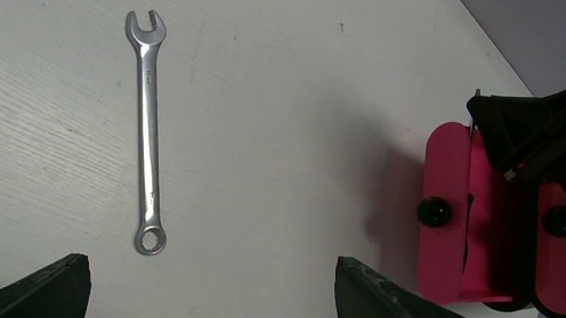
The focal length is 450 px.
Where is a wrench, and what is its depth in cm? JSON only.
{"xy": [145, 41], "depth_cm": 34.4}
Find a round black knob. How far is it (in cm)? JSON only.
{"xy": [434, 210], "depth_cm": 42.5}
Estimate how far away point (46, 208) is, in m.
0.31
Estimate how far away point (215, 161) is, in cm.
38.5
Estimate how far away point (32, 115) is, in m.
0.30
